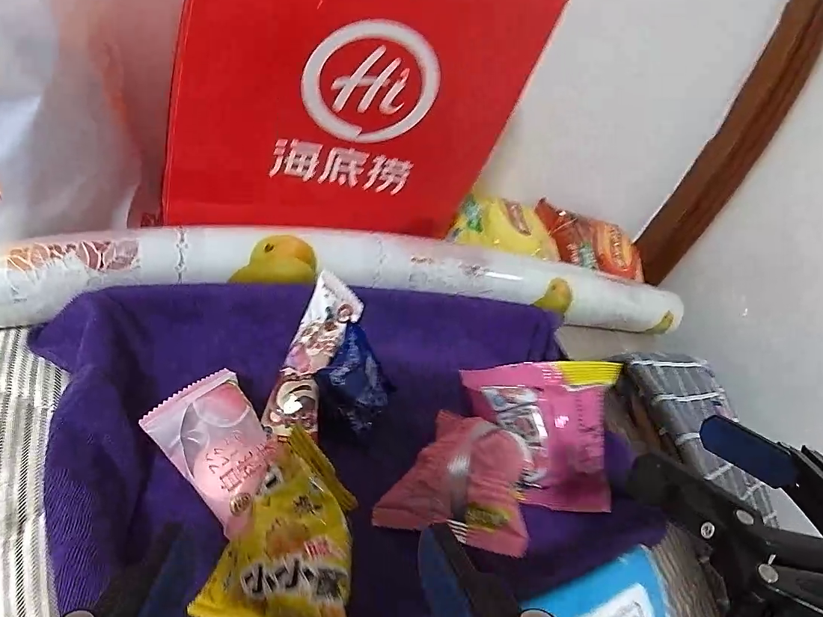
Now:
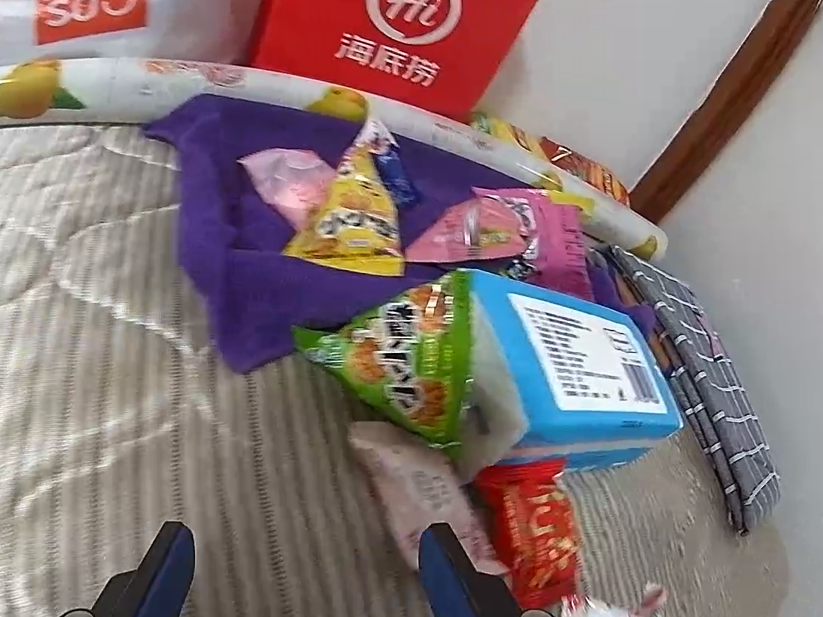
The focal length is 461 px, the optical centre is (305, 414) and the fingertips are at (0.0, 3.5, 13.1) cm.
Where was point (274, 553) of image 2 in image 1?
out of view
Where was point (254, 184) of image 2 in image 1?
[163, 453]
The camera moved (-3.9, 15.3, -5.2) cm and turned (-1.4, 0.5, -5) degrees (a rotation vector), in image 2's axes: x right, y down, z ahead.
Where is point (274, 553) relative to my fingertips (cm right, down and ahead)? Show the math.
Same point in image 1: out of view, so can't triangulate
Estimated depth ≈ 16.2 cm
Right of the camera ≈ -1.1 cm
Down from the camera ≈ 5.1 cm
From the fingertips = (right, down, depth) − fingertips = (-1.1, 5.1, 16.2) − (0.0, 3.5, 13.1) = (-1.1, 1.6, 3.1) cm
Is that point where the fingertips would close? no
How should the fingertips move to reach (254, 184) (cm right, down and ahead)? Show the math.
Same point in image 1: (163, 453)
Lens distortion: too large to triangulate
Estimated depth ≈ 26.7 cm
Right of the camera ≈ -3.3 cm
Down from the camera ≈ -14.7 cm
From the fingertips = (right, down, depth) − fingertips = (-3.3, -14.7, 26.7) − (0.0, 3.5, 13.1) = (-3.3, -18.2, 13.6) cm
Is that point where the fingertips would close? no
